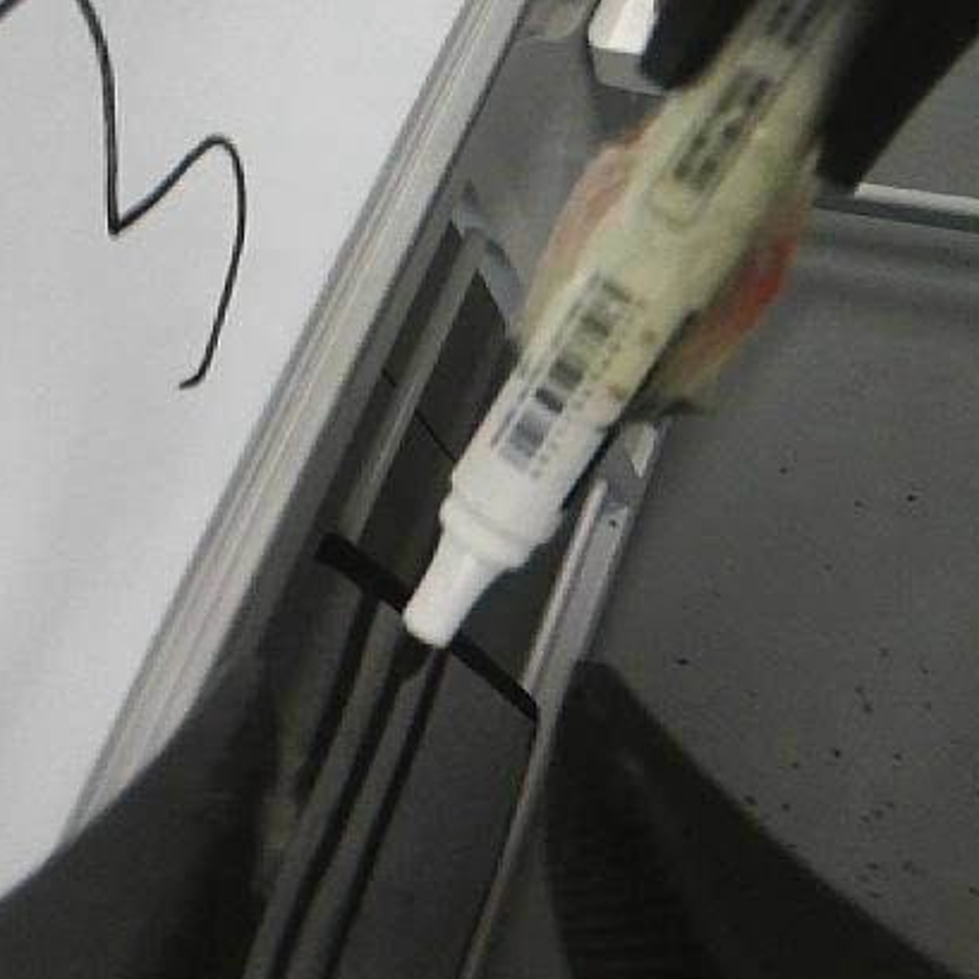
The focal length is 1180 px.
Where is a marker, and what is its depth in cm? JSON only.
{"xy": [671, 238], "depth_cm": 12.7}
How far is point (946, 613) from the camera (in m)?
1.037
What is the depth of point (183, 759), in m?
0.092
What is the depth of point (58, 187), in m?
0.297
